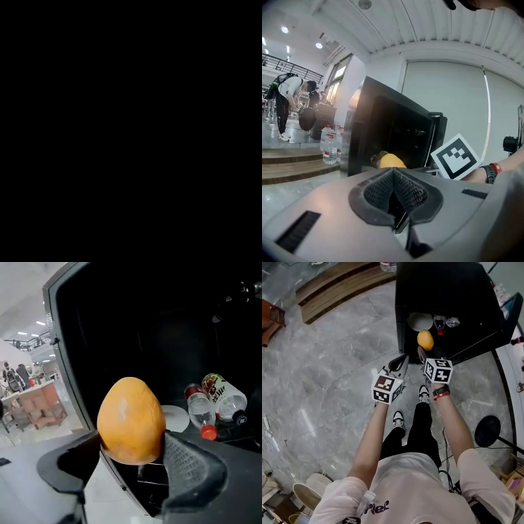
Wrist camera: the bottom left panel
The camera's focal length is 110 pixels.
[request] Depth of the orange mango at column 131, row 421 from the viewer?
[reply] around 100 mm
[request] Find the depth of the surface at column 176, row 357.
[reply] around 388 mm
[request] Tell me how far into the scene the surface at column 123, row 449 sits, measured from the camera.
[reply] around 105 mm
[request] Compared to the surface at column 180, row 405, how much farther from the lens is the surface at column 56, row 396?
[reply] around 1759 mm
